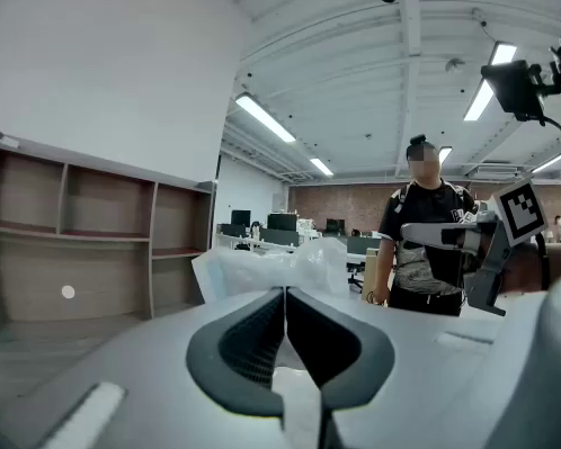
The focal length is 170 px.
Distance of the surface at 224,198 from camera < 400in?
Yes

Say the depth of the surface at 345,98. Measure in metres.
1.900m

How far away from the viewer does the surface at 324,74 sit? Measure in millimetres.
1525mm

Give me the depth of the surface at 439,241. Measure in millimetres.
170mm

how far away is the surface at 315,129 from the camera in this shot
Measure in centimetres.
286.9cm

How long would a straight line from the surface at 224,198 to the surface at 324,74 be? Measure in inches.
138.8in

